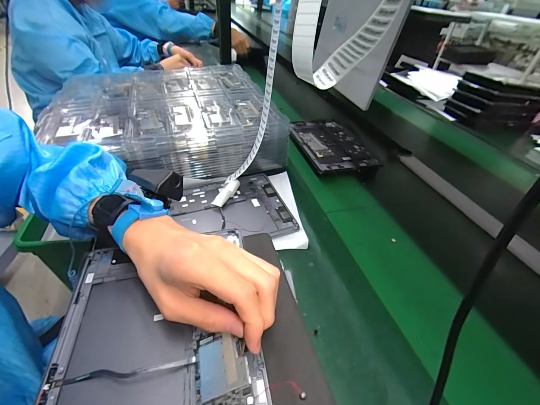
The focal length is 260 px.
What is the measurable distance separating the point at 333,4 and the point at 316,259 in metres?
0.756

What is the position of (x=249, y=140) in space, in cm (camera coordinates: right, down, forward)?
(-3.9, -11.6, 48.8)

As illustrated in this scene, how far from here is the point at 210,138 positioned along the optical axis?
46.9cm

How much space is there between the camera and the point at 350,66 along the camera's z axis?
0.372m

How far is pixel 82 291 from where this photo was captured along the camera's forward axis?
0.259m

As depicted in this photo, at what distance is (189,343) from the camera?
8.83 inches

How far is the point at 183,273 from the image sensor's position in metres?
0.184

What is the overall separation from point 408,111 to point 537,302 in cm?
81.6

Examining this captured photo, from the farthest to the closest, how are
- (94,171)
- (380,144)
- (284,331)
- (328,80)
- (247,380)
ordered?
(380,144) → (328,80) → (94,171) → (284,331) → (247,380)

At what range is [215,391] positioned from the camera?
19.4 centimetres

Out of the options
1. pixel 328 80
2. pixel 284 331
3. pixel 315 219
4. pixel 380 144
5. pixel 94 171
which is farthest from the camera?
pixel 380 144

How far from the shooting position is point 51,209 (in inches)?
10.88

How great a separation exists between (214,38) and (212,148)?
91.3 cm

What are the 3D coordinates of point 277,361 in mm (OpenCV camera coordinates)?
(6, 132, 217)

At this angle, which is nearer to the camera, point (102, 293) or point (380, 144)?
point (102, 293)

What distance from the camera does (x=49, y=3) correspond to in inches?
26.82

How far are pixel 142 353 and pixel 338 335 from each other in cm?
22.2

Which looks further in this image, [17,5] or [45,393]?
[17,5]

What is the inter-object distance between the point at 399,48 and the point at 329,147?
0.894 m

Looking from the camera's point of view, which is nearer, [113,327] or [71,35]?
[113,327]

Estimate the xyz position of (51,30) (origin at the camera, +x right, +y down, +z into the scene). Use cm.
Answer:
(-57.7, -45.3, 69.0)

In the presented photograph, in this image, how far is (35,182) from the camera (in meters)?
0.267

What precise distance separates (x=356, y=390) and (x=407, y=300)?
16.1 centimetres
